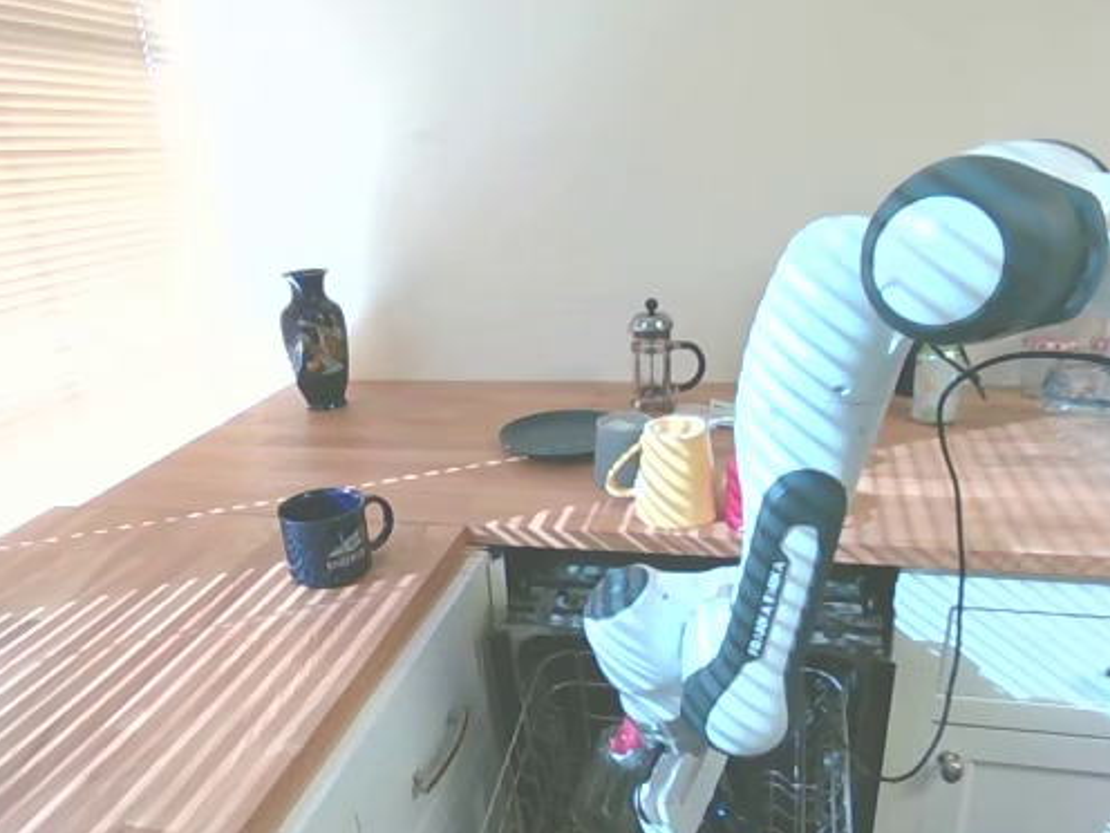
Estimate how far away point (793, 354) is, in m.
0.609
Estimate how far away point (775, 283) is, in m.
0.617
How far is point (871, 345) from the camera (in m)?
0.594
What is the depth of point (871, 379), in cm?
60.8
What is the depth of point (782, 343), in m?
0.613
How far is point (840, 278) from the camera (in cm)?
57.9
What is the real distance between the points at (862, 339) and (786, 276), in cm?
6.6
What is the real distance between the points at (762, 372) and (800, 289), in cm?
6.5
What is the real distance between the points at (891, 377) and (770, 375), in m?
0.083
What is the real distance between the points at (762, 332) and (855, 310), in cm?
6.8
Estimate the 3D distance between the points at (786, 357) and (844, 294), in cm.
5.6
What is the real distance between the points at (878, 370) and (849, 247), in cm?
8.6
